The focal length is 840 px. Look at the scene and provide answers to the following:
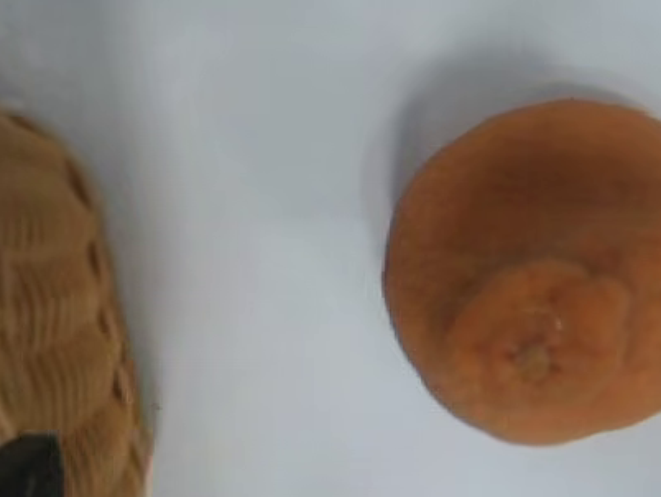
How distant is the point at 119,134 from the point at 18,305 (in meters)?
0.075

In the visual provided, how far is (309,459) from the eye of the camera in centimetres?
25.6

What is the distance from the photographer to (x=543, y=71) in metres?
0.212

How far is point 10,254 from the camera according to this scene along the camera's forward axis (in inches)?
7.76

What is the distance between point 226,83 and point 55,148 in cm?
5.3

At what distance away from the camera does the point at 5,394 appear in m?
0.183

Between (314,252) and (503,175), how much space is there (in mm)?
67

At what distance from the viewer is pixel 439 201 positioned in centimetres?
20.3

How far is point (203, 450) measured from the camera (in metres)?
0.267

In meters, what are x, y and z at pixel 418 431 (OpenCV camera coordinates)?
(0.026, 0.054, 0.244)

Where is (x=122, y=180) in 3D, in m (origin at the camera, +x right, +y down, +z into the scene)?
(-0.062, -0.020, 0.257)

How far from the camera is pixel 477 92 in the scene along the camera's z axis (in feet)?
0.717

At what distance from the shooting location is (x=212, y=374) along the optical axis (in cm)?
26.0

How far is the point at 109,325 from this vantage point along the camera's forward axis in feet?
0.818

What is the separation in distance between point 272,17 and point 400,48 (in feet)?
0.121

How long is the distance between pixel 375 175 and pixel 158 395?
102 millimetres

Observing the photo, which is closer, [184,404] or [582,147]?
[582,147]

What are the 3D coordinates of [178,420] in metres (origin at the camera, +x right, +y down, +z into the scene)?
(-0.048, 0.055, 0.268)

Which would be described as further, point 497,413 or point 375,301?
point 375,301

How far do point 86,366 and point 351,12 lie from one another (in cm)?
11.8
